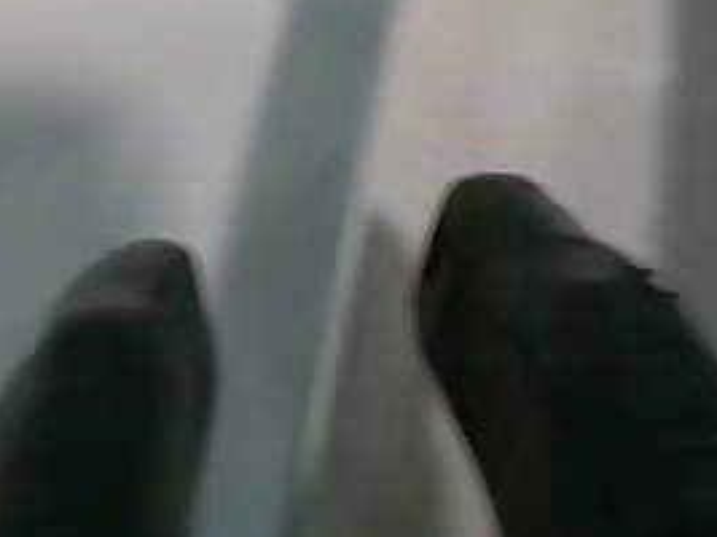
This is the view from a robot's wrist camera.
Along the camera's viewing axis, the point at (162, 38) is 15.3 cm out.
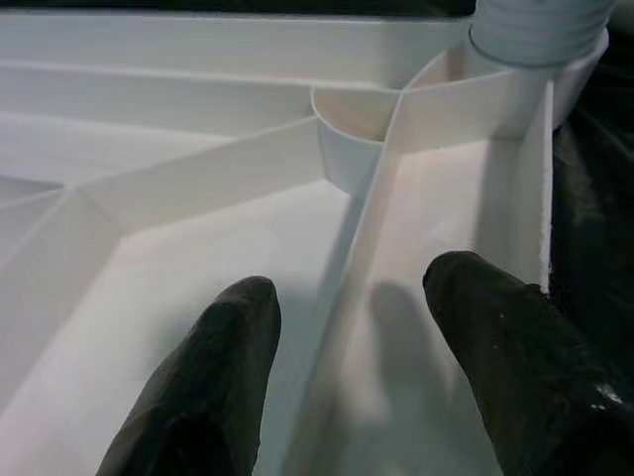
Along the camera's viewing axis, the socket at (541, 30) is 15.2 cm out.
